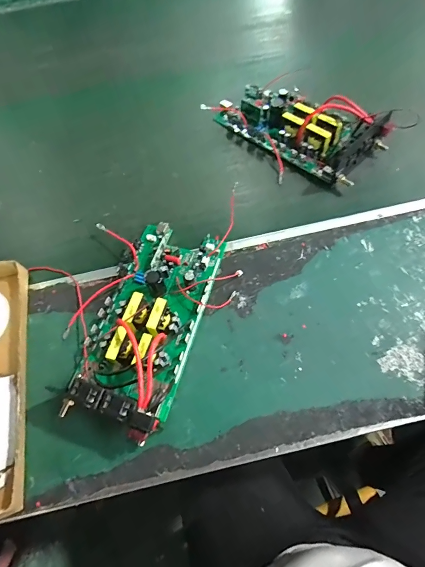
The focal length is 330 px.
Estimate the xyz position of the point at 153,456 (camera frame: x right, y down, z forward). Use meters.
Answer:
(-0.068, 0.201, 0.387)

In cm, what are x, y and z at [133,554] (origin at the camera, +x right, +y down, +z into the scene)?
(-22.4, 76.9, 94.5)

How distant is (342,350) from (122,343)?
0.903ft

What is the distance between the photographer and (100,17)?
2.277 feet

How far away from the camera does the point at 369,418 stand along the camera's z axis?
39.1 cm

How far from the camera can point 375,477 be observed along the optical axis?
82.4 cm

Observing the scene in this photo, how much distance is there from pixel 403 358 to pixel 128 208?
26.07 inches

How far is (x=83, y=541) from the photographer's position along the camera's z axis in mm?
964

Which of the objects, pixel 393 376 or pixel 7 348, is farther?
pixel 7 348

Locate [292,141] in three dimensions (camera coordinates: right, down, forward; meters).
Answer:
(0.136, -0.242, 0.568)

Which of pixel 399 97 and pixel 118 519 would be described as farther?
pixel 399 97

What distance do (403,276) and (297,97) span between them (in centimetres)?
37.6

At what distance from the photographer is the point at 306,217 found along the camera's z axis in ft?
1.84

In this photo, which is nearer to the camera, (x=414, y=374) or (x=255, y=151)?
(x=414, y=374)

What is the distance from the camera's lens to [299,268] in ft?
1.56

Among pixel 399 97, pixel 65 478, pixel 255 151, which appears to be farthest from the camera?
pixel 399 97

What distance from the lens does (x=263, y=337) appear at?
1.432 feet

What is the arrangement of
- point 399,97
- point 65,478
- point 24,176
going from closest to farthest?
point 65,478, point 24,176, point 399,97

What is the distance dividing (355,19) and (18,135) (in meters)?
1.29

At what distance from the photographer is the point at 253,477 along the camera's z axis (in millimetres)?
537

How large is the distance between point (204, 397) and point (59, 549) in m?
0.93

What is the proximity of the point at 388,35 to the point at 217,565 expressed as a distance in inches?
61.03

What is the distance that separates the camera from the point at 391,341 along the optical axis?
0.42 m
